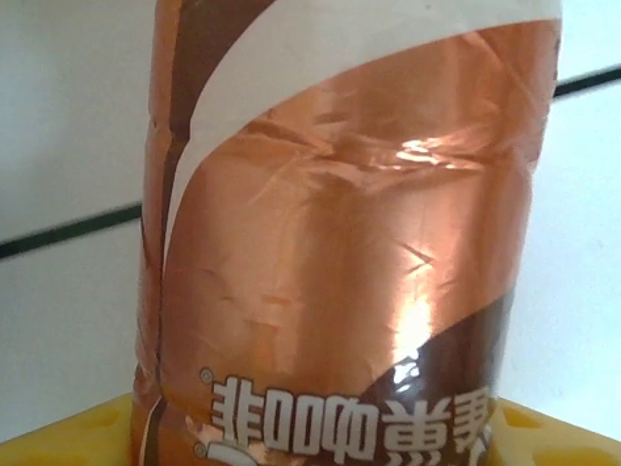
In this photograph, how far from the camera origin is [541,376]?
0.126 meters

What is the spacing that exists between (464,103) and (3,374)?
0.108 meters

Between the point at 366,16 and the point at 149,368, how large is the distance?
5.2cm

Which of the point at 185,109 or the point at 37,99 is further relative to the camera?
the point at 37,99

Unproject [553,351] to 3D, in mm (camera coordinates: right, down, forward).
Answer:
(59, 29, 126)

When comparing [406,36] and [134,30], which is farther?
[134,30]

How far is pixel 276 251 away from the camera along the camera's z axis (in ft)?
0.202

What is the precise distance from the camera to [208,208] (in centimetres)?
6.3

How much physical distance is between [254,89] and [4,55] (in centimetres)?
8.5

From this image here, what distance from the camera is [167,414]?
6.6 cm

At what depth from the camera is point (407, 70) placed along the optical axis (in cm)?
6.1

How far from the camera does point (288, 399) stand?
61 millimetres

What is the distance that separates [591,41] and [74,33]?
126 mm

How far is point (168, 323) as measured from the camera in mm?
65

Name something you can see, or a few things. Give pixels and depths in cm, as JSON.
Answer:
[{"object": "copper-brown-labelled plastic bottle", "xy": [340, 246], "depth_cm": 6.1}]

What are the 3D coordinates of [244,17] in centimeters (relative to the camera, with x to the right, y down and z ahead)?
(-0.8, -2.6, 6.2)

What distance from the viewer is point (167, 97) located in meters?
0.065

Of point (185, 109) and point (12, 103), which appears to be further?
point (12, 103)
